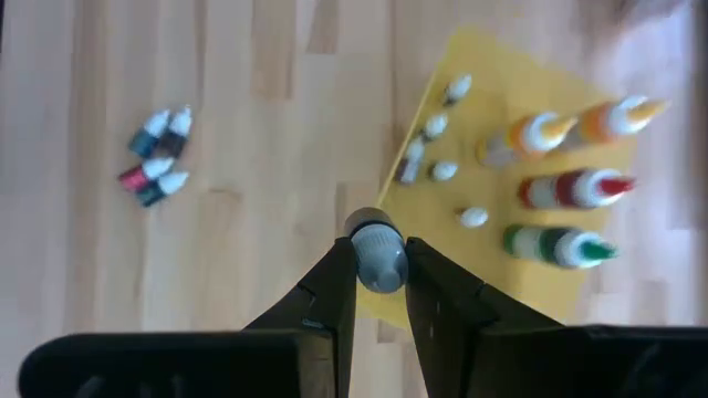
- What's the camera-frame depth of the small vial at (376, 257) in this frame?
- 100 millimeters, roughly.
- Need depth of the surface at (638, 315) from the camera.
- About 369 millimeters from the camera.
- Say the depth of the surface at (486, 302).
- Roughly 69 millimeters.
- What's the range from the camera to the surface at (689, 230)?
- Roughly 378 millimeters from the viewpoint.
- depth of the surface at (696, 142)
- Its depth is about 384 millimeters.
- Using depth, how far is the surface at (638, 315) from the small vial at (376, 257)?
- I get 411 millimeters.
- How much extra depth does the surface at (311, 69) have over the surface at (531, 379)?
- Just about 307 millimeters.
